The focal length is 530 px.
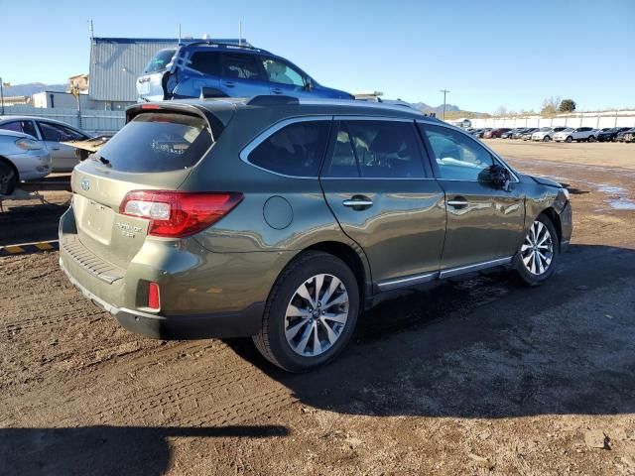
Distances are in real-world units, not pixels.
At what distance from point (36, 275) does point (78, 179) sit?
2264 mm

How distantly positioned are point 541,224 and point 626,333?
1.58 meters

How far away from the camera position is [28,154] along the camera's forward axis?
902 centimetres

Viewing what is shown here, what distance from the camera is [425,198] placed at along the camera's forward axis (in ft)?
14.0

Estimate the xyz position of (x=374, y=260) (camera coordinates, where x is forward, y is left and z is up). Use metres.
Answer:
(3.96, -0.42, -0.17)

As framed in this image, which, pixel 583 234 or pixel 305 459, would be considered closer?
pixel 305 459

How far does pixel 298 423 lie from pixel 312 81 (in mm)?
9345

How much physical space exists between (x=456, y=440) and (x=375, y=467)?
55cm

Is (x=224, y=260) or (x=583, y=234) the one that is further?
(x=583, y=234)

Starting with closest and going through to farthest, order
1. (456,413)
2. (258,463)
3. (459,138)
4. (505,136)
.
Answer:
(258,463) < (456,413) < (459,138) < (505,136)

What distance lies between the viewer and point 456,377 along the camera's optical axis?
374cm

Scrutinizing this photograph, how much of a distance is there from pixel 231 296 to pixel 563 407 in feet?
7.26

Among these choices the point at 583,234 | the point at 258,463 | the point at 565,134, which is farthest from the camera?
the point at 565,134

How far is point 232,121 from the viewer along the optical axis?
11.2ft

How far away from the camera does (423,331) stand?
448cm

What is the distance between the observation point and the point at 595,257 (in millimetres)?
7062

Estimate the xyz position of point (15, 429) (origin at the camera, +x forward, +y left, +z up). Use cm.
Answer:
(297, 169, -107)

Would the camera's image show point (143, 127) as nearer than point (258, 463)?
No

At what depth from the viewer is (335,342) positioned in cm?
385

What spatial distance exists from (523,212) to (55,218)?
717cm

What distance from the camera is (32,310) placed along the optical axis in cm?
465

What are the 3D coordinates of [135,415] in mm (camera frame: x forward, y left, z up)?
(3164, 1081, -1052)

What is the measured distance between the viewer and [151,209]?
10.2 feet
